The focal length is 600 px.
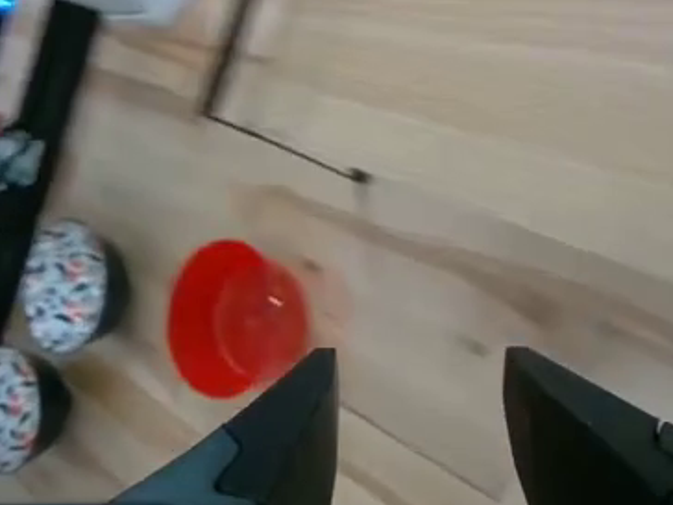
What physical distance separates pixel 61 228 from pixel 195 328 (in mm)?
179

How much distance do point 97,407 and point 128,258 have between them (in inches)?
5.89

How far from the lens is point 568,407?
78 mm

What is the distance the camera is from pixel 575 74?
0.730 feet

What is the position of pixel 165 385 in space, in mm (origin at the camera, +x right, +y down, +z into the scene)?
(-152, 119, 544)

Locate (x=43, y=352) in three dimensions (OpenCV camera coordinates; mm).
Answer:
(-308, 106, 651)

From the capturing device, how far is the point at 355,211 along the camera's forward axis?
1.483 feet

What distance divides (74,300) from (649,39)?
1.739 feet

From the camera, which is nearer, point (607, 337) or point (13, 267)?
point (607, 337)

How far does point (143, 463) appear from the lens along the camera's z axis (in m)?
0.549

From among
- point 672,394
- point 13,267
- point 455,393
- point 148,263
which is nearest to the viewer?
point 672,394

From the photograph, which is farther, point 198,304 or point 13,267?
point 13,267

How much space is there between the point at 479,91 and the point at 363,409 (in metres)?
0.260

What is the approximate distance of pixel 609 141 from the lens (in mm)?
213

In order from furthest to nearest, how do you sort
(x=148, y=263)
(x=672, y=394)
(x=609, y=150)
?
(x=148, y=263) → (x=672, y=394) → (x=609, y=150)

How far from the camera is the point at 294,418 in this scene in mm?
76

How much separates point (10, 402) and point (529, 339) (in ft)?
1.687

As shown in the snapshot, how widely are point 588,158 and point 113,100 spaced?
0.536 metres

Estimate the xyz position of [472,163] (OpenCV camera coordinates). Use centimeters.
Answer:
(5.5, -3.6, 24.2)

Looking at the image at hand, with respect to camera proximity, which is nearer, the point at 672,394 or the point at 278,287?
the point at 672,394

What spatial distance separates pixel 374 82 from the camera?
0.898 ft

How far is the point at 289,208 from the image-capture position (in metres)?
0.488

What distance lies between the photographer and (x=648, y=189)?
203 mm
